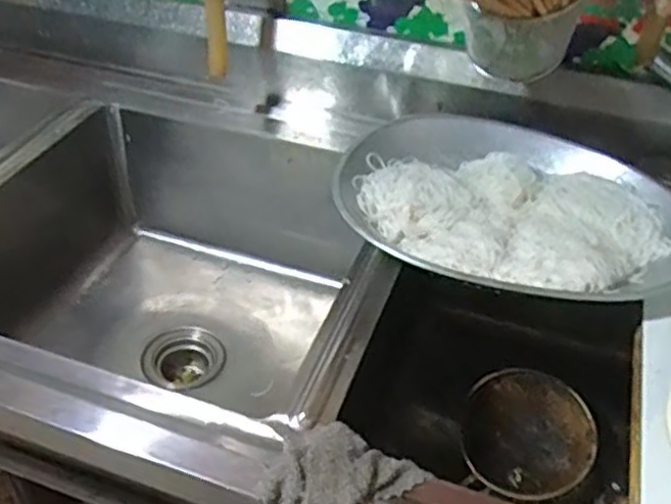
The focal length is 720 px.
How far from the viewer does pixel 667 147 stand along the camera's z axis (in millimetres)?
950

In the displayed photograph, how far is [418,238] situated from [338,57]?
0.344m

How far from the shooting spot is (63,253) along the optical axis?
0.984 meters

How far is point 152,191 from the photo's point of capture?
3.596 feet

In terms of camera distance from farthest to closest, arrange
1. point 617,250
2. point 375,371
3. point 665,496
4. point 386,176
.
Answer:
point 375,371, point 386,176, point 617,250, point 665,496

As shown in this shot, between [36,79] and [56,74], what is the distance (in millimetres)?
43

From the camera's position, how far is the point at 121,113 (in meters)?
1.033

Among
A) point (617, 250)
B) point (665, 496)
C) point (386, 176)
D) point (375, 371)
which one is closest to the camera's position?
point (665, 496)

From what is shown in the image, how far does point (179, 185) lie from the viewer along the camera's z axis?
109.6cm

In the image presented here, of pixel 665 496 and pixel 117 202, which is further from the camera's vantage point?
pixel 117 202

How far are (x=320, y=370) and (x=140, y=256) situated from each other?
0.544 meters

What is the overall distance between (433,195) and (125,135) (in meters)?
0.487

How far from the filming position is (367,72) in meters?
1.000

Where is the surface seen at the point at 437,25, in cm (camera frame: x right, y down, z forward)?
(13.4, -29.8, 95.6)

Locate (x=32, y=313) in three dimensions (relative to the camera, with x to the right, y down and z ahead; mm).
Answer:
(-418, 85, 974)

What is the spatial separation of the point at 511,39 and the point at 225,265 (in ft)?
1.768

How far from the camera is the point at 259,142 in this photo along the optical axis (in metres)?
1.035

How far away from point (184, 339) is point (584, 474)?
54.7 cm

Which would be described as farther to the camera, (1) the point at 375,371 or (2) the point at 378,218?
(1) the point at 375,371

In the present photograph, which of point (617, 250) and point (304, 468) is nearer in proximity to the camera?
point (304, 468)

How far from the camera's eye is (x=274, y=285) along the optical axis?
1.109m

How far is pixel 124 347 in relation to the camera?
1004mm

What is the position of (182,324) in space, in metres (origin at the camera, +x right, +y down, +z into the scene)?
(-0.224, 0.106, 1.043)
